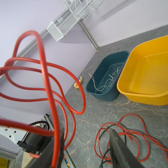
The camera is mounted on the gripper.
how far to the teal tub @ (100, 94) from the fingertips
274 millimetres

